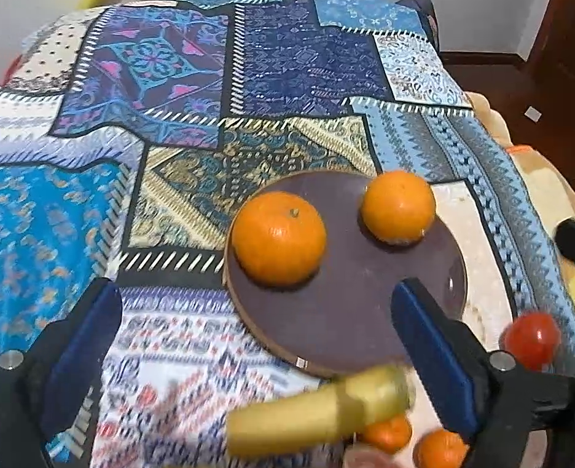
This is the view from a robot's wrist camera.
please estimate depth for pixel <73, 241>
[mm] 277 millimetres.
What's the range from the camera to pixel <528, 297>? [mm] 300 millimetres.
How far from the camera would you say pixel <528, 71> is? [mm] 1761 millimetres.
Is pixel <551, 10> less than 800 millimetres out from the lens? Write 1 for yes and 0 for no. 0
How far is pixel <31, 6> from pixel <75, 122>? [mm] 1015 millimetres.
Quick one: depth of pixel <75, 122>? [mm] 344 millimetres.
Tell me if pixel <416, 456> is farther away than pixel <31, 6>. Write 1 for yes and 0 for no. 0
